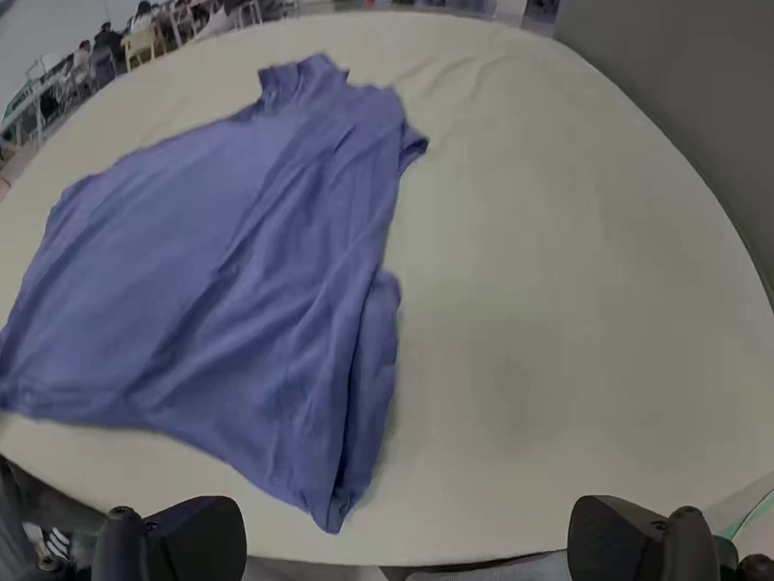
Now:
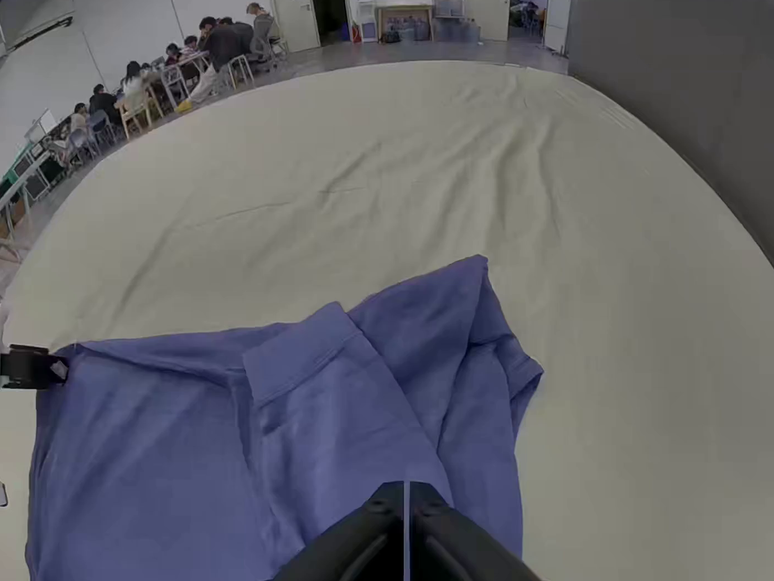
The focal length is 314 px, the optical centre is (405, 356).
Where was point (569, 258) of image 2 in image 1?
[471, 109]
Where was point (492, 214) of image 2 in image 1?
[421, 87]
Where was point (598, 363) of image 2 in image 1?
[475, 150]
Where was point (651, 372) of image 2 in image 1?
[524, 164]
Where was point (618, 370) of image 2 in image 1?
[492, 156]
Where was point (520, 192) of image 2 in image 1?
[449, 81]
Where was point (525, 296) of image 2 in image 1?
[429, 119]
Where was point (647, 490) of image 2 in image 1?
[512, 217]
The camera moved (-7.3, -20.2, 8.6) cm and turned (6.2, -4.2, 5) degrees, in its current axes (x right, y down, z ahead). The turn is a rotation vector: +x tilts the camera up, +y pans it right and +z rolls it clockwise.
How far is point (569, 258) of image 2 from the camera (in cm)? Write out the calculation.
Match in image 1: (471, 109)
Lens distortion: too large to triangulate
Estimated depth ≈ 26.8 cm
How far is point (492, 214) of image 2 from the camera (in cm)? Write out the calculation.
Match in image 1: (421, 87)
Lens distortion: too large to triangulate
Estimated depth ≈ 29.9 cm
